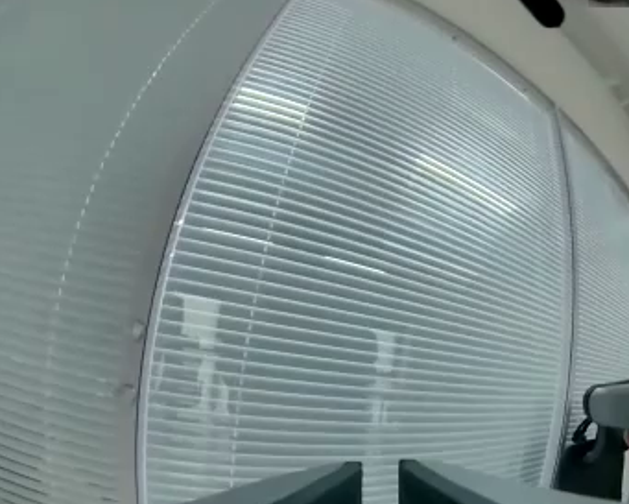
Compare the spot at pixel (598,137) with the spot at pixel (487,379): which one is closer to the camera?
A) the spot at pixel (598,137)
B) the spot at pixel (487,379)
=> B
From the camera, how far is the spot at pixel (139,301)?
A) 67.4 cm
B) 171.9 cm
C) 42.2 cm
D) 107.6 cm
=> C
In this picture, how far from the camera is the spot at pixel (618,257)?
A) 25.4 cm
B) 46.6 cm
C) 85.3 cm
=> C
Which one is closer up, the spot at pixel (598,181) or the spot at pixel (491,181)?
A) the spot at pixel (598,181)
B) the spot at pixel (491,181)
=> B
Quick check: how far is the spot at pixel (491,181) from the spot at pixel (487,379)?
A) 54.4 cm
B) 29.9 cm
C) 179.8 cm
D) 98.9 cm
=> A
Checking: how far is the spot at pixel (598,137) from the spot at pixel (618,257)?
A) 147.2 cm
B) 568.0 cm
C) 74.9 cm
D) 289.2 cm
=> C
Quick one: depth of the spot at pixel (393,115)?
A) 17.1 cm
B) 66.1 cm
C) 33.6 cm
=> B
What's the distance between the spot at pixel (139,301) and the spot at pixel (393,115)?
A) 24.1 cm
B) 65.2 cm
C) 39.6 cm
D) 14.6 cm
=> B
